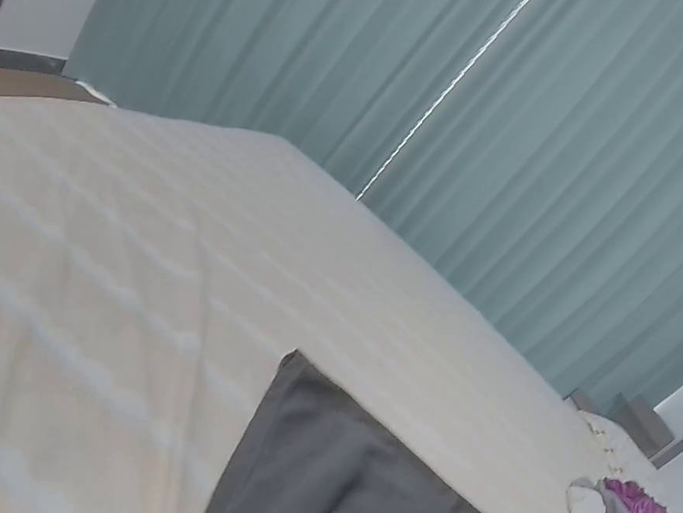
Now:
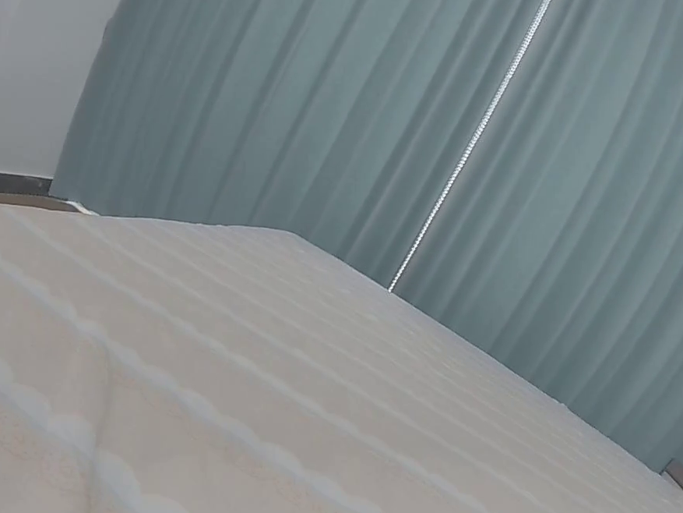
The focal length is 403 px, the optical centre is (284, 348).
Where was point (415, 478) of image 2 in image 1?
[334, 285]
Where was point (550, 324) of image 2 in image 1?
[493, 248]
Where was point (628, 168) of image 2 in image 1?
[586, 131]
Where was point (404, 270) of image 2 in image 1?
[377, 182]
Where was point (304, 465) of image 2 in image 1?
[279, 261]
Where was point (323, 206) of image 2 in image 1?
[316, 117]
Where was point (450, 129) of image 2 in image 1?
[437, 68]
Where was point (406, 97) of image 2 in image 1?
[404, 33]
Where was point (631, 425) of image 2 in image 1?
[549, 347]
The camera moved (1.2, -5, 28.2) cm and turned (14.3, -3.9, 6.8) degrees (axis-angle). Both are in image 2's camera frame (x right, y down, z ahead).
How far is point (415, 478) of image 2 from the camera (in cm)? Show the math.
In image 1: (334, 285)
Lens distortion: too large to triangulate
Estimated depth: about 27.0 cm
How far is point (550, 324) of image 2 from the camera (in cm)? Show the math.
In image 1: (493, 248)
Lens distortion: too large to triangulate
Estimated depth: about 119.6 cm
